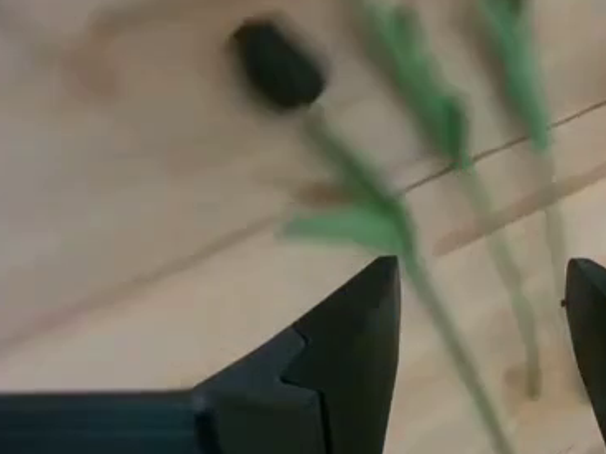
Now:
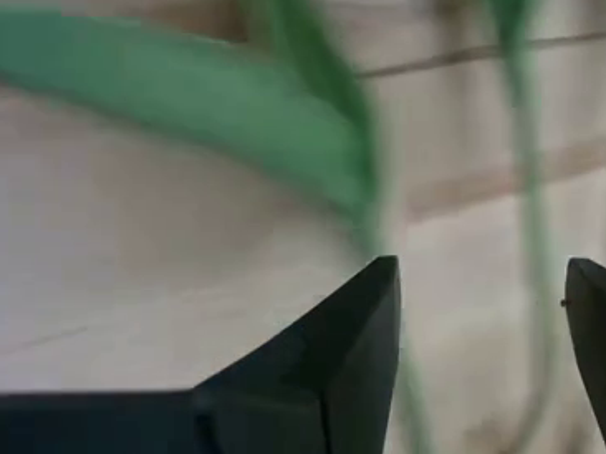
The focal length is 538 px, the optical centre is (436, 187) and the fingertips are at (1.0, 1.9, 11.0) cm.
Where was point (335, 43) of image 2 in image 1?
[382, 182]
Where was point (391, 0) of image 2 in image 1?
[404, 157]
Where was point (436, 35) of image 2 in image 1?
[429, 165]
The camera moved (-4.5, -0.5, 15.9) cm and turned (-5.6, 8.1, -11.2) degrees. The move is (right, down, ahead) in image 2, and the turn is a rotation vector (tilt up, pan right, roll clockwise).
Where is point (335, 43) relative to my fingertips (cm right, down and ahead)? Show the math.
Match in image 1: (382, 182)
Lens distortion: small
Without the rotation = (382, 182) rotated by (5.6, -8.1, 11.2) degrees = (311, 110)
Disparity in y = 110 − 43 = 67 px
Pixels from centre = 110 − 187 = -77 px
Depth = (focal length × move down − pixels from centre × move ahead) ÷ disparity = (538 × (-0.5) − (-77) × 15.9) ÷ 67 = (-269 − (-1224.3)) ÷ 67 = 955.3 ÷ 67 = 14.3 cm
Right of the camera = (x − centre x) × depth ÷ focal length = (335 − 436) × 14.3 ÷ 538 = -2.7 cm
Down from the camera = (y − centre y) × depth ÷ focal length = (43 − 187) × 14.3 ÷ 538 = -3.8 cm
From the fingertips = (right, down, depth) − fingertips = (-2.7, -3.8, 14.3) − (1.0, 1.9, 11.0) = (-3.7, -5.7, 3.3) cm
If I closed now, would that point be between the fingertips? no
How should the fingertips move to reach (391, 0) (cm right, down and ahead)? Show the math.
Match in image 1: (404, 157)
Lens distortion: small
Without the rotation = (404, 157) rotated by (5.6, -8.1, 11.2) degrees = (338, 90)
Disparity in y = 90 − 0 = 90 px
Pixels from centre = 90 − 187 = -97 px
Depth = (focal length × move down − pixels from centre × move ahead) ÷ disparity = (538 × (-0.5) − (-97) × 15.9) ÷ 90 = (-269 − (-1542.3)) ÷ 90 = 1273.3 ÷ 90 = 14.1 cm
Right of the camera = (x − centre x) × depth ÷ focal length = (391 − 436) × 14.1 ÷ 538 = -1.2 cm
Down from the camera = (y − centre y) × depth ÷ focal length = (0 − 187) × 14.1 ÷ 538 = -4.9 cm
From the fingertips = (right, down, depth) − fingertips = (-1.2, -4.9, 14.1) − (1.0, 1.9, 11.0) = (-2.2, -6.8, 3.1) cm
If I closed now, would that point be between the fingertips? no
